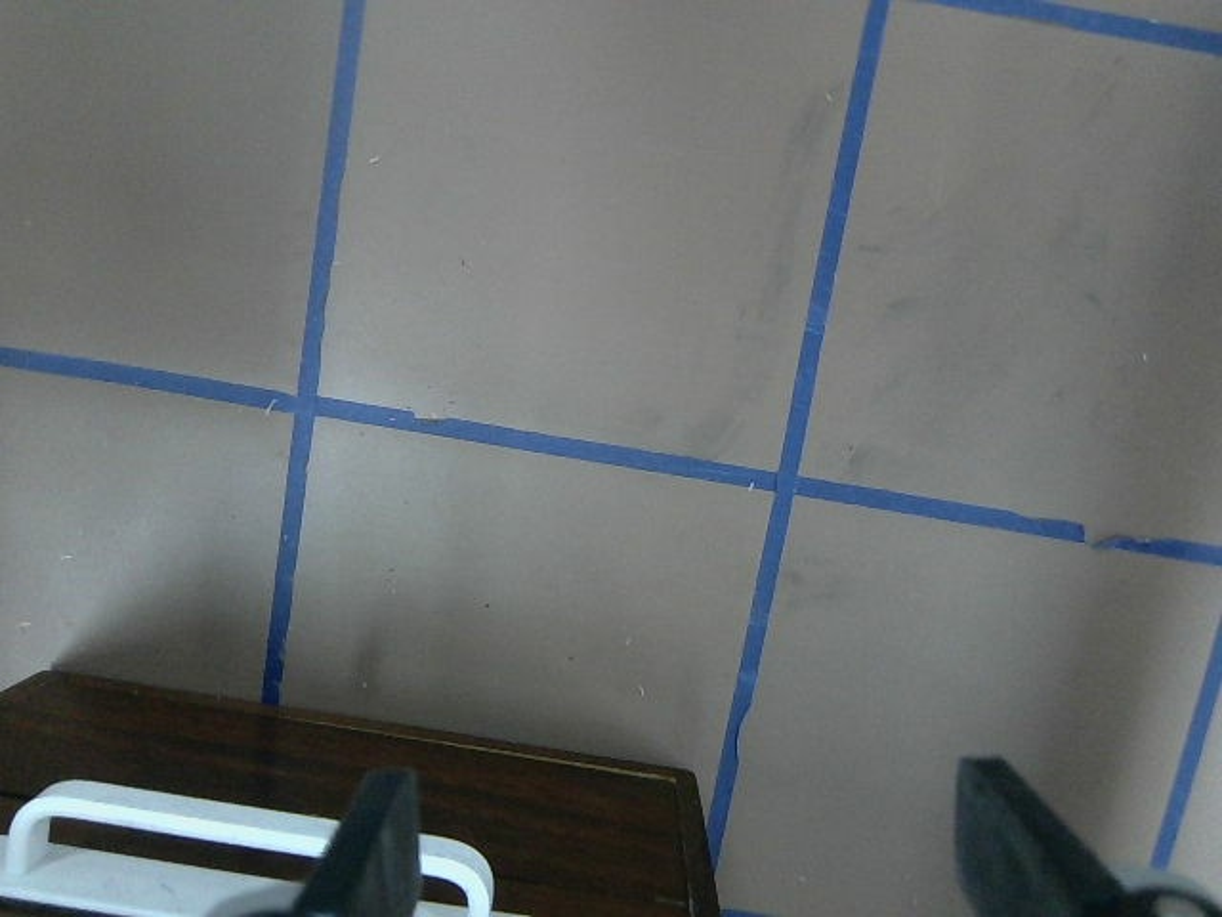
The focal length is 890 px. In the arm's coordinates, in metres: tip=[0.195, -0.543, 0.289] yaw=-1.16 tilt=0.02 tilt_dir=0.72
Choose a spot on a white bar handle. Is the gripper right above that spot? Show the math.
White bar handle: at (125, 807)
Going straight down, the gripper lands at: (647, 528)
Gap right in the image ≈ -0.181 m
Gap up in the image ≈ -0.066 m
Image right, in the arm's axes = (cos(yaw), sin(yaw)) = (cos(-1.16), sin(-1.16)) = (0.399, -0.917)
Image up, in the arm's axes = (-sin(yaw), cos(yaw)) = (0.917, 0.399)
Move = gap right * image right + gap up * image up = -0.181 * (0.399, -0.917) + (-0.066) * (0.917, 0.399) = (-0.133, 0.140) m
New position = tip + move = (0.195, -0.543) + (-0.133, 0.140) = (0.062, -0.403) m
Distance to move = sqrt((-0.133)^2 + 0.140^2) = 0.193 m
Lined up (within 0.02 m)? 0.193 >= 0.02, so no
